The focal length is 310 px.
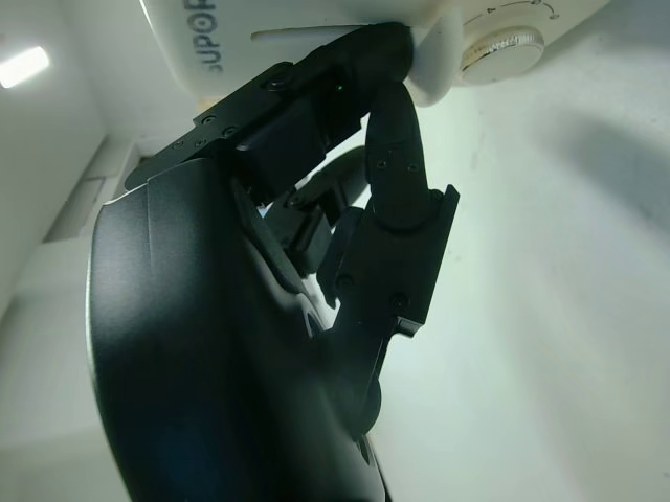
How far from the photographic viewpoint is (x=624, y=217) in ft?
0.253

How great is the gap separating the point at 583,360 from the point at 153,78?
3055mm

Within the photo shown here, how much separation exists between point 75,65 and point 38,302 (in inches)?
68.65

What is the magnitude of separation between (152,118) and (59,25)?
809mm

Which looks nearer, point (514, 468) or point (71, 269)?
point (514, 468)

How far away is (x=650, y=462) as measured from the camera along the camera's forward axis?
8.5 centimetres

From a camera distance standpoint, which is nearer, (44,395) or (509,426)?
(509,426)

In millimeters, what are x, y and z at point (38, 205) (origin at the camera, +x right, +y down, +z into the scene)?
(-2108, -274, 2238)

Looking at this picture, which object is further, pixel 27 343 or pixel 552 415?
pixel 27 343

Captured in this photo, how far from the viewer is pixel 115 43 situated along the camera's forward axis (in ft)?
7.283

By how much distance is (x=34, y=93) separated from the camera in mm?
2030

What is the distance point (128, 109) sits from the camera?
8.411 ft

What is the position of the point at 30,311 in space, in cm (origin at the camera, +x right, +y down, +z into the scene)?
(-185.5, 42.8, 191.4)

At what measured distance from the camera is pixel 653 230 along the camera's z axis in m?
0.072

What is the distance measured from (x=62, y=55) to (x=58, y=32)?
0.481 feet

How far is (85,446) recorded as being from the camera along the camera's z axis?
4.877 feet

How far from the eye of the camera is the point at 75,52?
7.427ft
